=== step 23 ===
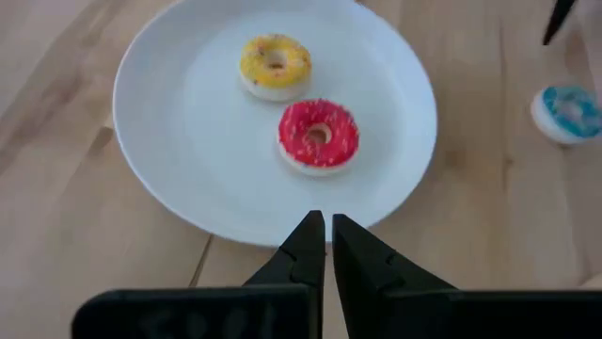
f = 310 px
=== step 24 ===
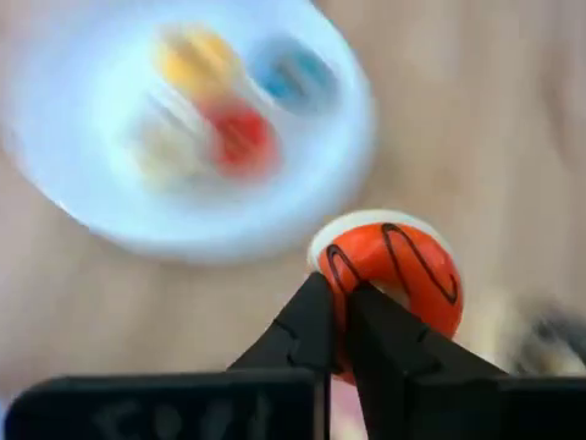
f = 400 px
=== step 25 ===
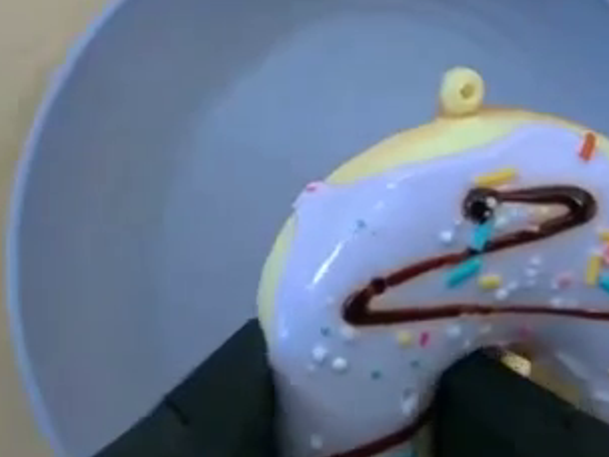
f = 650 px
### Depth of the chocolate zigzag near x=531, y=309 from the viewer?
Relative to the camera, the chocolate zigzag near x=531, y=309 sits at a depth of 0.086 meters.

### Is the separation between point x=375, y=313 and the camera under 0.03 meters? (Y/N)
N

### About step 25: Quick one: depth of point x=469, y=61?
The camera sees point x=469, y=61 at a depth of 0.214 meters.

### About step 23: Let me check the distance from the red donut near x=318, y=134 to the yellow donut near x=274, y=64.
Going straight from the red donut near x=318, y=134 to the yellow donut near x=274, y=64 covers 0.060 meters.

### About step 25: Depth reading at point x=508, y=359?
The range from the camera to point x=508, y=359 is 0.088 meters.

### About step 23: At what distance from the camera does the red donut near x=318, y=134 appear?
Relative to the camera, the red donut near x=318, y=134 sits at a depth of 0.186 meters.

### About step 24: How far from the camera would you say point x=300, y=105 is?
From where the picture was taken, point x=300, y=105 is about 0.251 meters away.

